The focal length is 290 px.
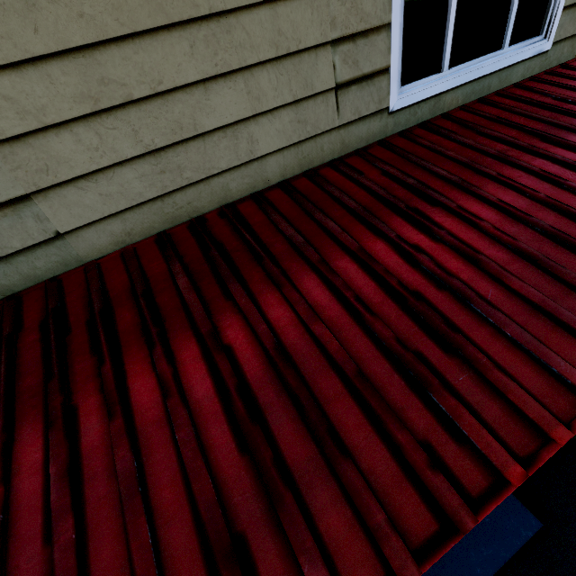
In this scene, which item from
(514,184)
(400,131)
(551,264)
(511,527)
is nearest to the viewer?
(551,264)

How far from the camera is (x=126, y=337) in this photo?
4.85 feet

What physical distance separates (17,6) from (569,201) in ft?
9.79

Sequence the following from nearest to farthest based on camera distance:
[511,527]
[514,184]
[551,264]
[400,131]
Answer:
1. [551,264]
2. [514,184]
3. [400,131]
4. [511,527]

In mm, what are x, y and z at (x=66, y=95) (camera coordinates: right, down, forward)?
(-1096, -949, 1423)

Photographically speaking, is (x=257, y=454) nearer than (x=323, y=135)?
Yes

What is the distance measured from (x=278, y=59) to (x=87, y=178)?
134 cm

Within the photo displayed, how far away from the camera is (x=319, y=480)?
1.03 meters

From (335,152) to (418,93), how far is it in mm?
873

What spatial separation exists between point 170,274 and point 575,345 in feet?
6.59

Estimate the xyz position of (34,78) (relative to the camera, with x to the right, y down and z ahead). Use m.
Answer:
(-1.19, -0.98, 1.35)

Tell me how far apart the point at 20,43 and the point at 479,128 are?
295 cm

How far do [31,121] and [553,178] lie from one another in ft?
9.86

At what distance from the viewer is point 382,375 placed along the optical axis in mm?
1229

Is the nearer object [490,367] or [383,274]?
[490,367]

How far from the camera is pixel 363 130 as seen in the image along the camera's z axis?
230 cm

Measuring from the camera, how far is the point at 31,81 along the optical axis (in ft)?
4.42

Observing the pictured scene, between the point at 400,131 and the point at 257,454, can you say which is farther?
the point at 400,131

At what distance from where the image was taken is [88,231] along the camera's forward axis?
5.82ft

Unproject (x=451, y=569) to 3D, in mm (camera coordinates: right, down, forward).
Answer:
(1741, 2998, 3070)

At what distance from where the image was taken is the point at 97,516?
1.03 metres

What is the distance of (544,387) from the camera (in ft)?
3.73

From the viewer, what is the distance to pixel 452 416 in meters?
1.09
